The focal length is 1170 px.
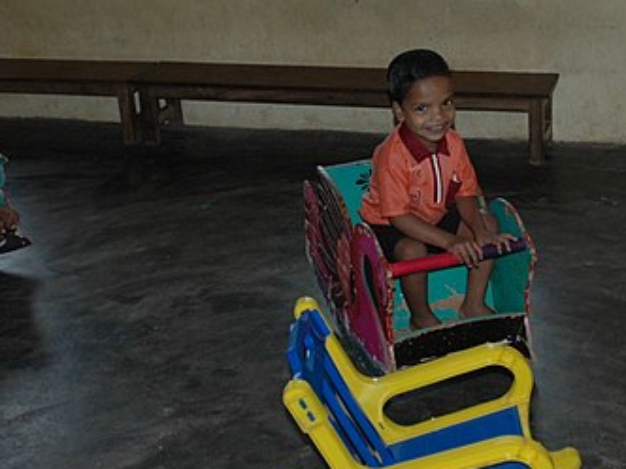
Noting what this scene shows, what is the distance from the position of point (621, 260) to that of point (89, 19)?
356cm

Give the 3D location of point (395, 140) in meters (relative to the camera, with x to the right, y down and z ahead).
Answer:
(0.27, -0.31, 3.78)

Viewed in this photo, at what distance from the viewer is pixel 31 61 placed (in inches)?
270

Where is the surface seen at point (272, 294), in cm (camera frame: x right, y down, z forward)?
(-15, 23, 449)

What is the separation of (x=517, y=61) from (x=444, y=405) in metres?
2.66

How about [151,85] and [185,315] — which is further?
[151,85]

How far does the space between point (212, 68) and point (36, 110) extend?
1.28 meters

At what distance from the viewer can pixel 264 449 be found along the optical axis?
3.52 metres

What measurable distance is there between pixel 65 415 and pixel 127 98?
9.21 ft

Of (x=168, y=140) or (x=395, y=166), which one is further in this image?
(x=168, y=140)

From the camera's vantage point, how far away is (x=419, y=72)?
3.62 metres

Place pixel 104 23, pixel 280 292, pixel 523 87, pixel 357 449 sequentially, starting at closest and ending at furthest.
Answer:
pixel 357 449
pixel 280 292
pixel 523 87
pixel 104 23

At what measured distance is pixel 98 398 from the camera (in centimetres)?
389

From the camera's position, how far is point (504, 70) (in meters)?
5.89

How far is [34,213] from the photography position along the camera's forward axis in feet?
18.2

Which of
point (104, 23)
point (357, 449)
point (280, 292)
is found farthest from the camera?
point (104, 23)

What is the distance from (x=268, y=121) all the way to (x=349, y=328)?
288 cm

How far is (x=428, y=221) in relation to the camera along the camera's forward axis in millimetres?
3831

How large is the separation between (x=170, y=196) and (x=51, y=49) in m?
1.77

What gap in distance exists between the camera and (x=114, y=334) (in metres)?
4.31

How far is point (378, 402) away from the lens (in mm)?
2852

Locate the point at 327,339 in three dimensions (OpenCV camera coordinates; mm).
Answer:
(36, 254, 2857)

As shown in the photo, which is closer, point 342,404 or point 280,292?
point 342,404
